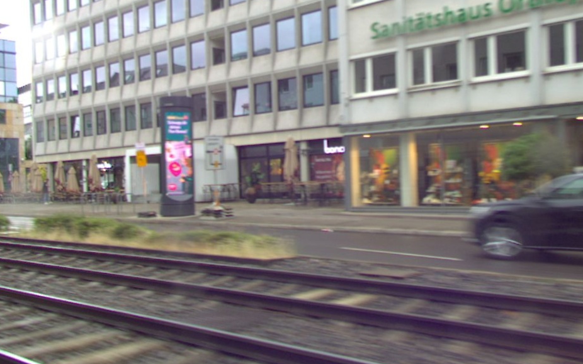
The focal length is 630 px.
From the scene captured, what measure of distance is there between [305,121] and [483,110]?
15044 mm

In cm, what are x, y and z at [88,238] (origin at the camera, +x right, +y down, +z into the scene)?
(-463, 125, 1427)

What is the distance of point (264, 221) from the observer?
2246 cm

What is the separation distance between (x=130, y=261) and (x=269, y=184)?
83.2 feet

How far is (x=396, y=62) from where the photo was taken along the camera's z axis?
26263 mm

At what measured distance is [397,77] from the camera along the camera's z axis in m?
22.4

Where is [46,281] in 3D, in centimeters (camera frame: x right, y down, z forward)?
(-389, 155, 996)

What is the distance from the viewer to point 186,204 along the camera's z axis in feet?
82.2

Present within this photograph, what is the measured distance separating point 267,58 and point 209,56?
16.7 ft

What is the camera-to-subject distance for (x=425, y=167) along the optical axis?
26.4 m

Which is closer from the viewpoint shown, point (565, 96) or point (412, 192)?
point (565, 96)

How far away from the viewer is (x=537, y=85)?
1908cm

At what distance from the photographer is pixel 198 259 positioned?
11404 millimetres

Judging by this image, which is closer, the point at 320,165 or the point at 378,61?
the point at 378,61

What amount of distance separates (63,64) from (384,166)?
118ft

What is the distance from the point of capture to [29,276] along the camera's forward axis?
10837 millimetres

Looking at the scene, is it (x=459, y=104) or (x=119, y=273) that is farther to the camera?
(x=459, y=104)

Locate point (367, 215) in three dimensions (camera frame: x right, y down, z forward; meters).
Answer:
(2.79, 1.18, 23.08)

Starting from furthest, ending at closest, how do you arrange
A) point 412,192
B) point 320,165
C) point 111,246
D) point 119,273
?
1. point 320,165
2. point 412,192
3. point 111,246
4. point 119,273

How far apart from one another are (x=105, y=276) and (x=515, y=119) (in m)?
14.0

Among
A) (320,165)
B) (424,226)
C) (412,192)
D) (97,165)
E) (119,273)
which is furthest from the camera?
(97,165)

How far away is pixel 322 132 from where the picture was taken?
33.5m

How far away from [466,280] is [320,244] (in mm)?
6769
